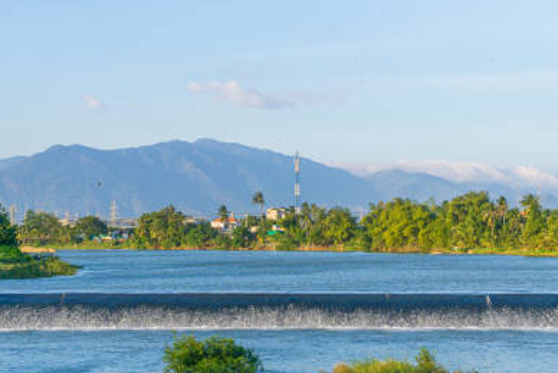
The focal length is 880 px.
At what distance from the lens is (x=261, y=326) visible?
3775 cm

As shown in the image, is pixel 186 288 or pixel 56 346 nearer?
pixel 56 346

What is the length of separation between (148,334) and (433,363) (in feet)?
50.6

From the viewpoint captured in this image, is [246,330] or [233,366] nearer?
[233,366]

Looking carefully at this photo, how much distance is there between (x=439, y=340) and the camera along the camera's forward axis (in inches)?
1343

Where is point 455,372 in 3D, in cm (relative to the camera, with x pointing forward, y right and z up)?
(2408, 479, -504)

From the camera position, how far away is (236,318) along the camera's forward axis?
125 ft

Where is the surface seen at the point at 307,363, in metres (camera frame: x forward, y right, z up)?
(29.30, 0.93, -5.86)

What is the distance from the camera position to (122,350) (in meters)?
32.3

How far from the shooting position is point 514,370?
28.2 m

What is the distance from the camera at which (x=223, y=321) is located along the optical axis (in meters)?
37.9

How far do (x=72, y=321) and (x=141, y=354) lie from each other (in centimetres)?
819

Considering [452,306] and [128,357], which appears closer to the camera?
[128,357]

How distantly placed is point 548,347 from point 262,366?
1170 cm

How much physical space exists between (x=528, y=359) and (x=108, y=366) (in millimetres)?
14190

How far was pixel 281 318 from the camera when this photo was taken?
38.1 meters

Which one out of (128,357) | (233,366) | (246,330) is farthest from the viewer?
(246,330)

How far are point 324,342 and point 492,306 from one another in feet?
30.0

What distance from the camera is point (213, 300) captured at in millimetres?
39391

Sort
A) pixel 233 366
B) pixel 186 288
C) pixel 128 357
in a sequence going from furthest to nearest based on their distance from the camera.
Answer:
pixel 186 288
pixel 128 357
pixel 233 366

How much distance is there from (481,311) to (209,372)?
16813mm

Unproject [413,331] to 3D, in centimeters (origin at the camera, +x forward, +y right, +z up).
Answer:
(3633, 552, -596)

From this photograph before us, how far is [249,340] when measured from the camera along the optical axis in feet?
112
